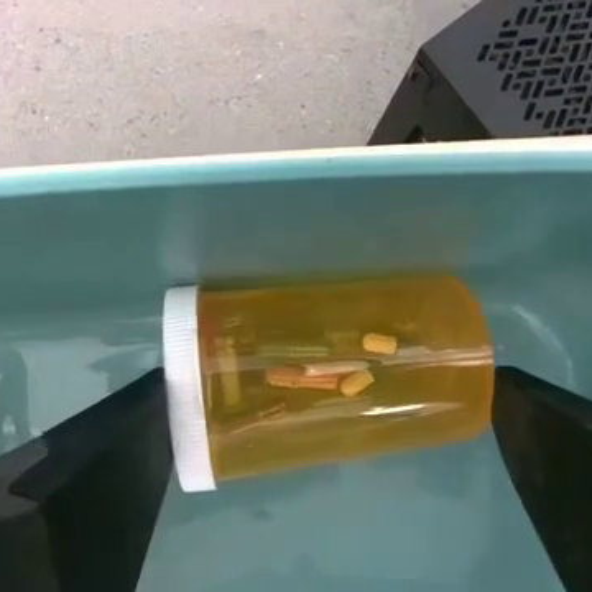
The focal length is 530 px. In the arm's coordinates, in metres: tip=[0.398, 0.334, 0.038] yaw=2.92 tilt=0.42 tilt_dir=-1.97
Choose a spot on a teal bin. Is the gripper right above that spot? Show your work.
Teal bin: at (250, 181)
Spot straight below the gripper: (337, 393)
Error right in the picture: about -0.018 m
Error up in the picture: about 0.031 m
Picture right, in the arm's axes = (cos(yaw), sin(yaw)) = (cos(2.92), sin(2.92)) = (-0.976, 0.220)
Picture up, in the arm's axes = (-sin(yaw), cos(yaw)) = (-0.220, -0.976)
Move = error right * picture right + error up * picture up = -0.018 * (-0.976, 0.220) + 0.031 * (-0.220, -0.976) = (0.011, -0.034) m
Target = tip + move = (0.398, 0.334) + (0.011, -0.034) = (0.409, 0.300) m
Length of the move = sqrt(0.011^2 + (-0.034)^2) = 0.036 m
Lined up (within 0.02 m)? 0.036 >= 0.02, so no
